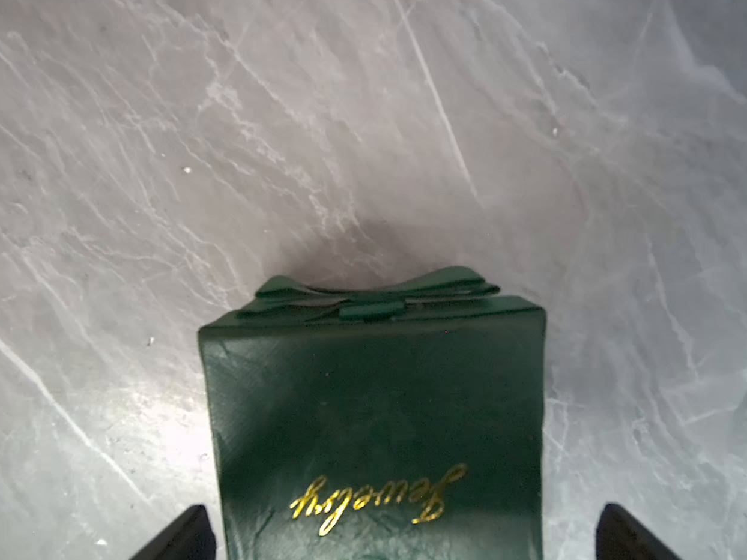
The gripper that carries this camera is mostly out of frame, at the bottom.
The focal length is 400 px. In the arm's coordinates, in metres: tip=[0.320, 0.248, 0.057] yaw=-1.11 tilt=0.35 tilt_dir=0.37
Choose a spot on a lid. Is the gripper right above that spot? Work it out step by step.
Lid: pixel (377, 445)
Where the gripper would land: (406, 522)
Offset right in the image ≈ -0.006 m
Offset up in the image ≈ 0.019 m
Image right, in the arm's axes = (cos(yaw), sin(yaw)) = (cos(-1.11), sin(-1.11)) = (0.445, -0.896)
Image up, in the arm's axes = (-sin(yaw), cos(yaw)) = (0.896, 0.445)
Move = offset right · image right + offset up · image up = -0.006 · (0.445, -0.896) + 0.019 · (0.896, 0.445) = (0.014, 0.014) m
New position = tip + move = (0.320, 0.248) + (0.014, 0.014) = (0.334, 0.262) m
Distance to move = √(0.014² + 0.014²) = 0.01980 m
Lined up (within 0.02 m)? 0.01980 < 0.02, so yes
